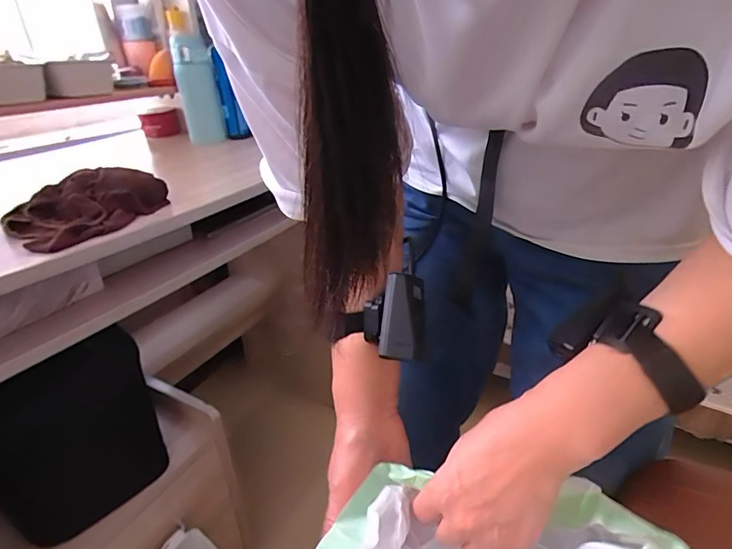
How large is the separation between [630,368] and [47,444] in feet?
2.256

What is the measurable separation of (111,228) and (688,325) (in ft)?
1.651

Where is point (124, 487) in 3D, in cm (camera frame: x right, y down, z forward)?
(-40.2, 35.6, 75.5)

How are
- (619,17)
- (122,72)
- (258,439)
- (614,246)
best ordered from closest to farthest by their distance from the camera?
(619,17)
(614,246)
(122,72)
(258,439)

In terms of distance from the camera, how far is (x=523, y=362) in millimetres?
538

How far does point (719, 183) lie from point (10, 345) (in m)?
0.593

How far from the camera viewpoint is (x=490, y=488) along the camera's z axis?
289 millimetres

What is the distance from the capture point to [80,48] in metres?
0.808

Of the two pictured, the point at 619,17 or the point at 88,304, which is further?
the point at 88,304

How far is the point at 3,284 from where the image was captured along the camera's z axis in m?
0.387

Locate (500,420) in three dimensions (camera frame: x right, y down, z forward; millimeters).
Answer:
(94, 102, 309)

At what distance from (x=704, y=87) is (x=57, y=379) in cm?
67.4

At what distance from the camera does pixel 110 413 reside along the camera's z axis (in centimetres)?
67.7

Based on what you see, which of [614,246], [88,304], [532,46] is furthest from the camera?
[88,304]

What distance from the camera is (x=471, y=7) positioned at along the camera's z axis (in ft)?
0.681

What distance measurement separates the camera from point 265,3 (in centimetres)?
25.4

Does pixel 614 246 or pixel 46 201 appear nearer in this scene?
pixel 614 246

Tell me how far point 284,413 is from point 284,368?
11.9 cm

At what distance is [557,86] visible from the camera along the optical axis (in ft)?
0.801

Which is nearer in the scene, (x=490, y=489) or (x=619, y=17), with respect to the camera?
(x=619, y=17)

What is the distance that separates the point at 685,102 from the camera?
23.3 centimetres

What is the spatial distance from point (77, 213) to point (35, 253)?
70 mm

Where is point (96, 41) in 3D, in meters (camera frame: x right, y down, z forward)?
(-0.518, -0.447, 0.873)
